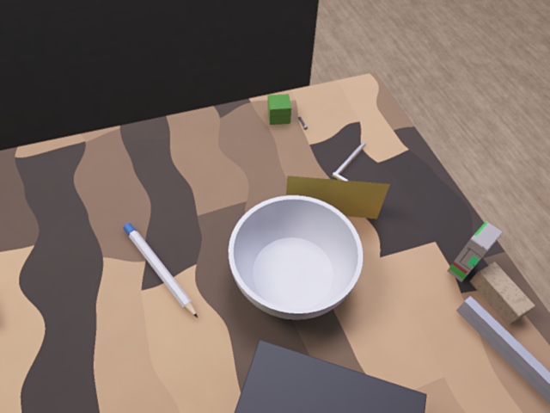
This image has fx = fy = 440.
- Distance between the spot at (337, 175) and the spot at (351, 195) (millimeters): 64
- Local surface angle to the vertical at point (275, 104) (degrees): 88
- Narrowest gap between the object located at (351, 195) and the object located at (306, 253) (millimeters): 15
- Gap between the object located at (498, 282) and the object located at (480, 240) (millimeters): 5
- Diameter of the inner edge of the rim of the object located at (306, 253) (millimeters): 117
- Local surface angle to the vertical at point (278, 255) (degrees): 90
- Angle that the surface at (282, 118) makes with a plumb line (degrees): 0
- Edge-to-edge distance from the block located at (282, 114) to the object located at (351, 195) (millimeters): 115
